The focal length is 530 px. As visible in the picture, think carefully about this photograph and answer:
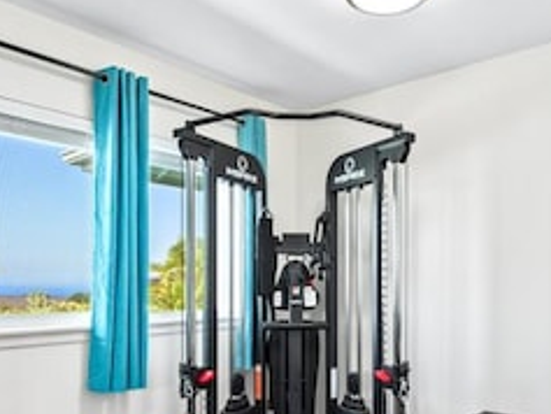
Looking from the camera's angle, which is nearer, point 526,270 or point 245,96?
point 526,270

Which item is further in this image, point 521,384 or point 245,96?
point 245,96

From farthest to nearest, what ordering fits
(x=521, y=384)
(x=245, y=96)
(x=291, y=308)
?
1. (x=245, y=96)
2. (x=291, y=308)
3. (x=521, y=384)

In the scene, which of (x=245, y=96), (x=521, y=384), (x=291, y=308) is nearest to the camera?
(x=521, y=384)

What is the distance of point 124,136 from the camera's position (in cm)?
291

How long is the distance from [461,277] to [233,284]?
1374 mm

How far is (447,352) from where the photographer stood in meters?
3.00

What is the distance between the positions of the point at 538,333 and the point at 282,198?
6.68 feet

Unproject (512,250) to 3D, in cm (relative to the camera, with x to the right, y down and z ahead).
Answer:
(132, 25, 280)

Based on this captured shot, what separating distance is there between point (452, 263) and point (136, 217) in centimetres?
180

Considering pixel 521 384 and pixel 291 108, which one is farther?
pixel 291 108

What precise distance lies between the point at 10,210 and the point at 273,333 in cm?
158

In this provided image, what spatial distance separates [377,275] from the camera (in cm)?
293

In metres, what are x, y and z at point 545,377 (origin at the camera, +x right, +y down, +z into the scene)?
(1.43, 0.91, 2.55)

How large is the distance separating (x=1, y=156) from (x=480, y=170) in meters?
2.50

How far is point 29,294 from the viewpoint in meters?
2.74

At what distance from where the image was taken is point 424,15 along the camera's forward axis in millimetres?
2626

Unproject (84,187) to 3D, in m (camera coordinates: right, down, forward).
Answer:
(-0.98, -0.07, 2.98)

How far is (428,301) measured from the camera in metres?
3.14

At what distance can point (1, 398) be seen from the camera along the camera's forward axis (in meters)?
2.48

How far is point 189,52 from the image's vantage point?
317 centimetres

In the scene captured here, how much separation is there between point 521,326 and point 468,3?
164 cm
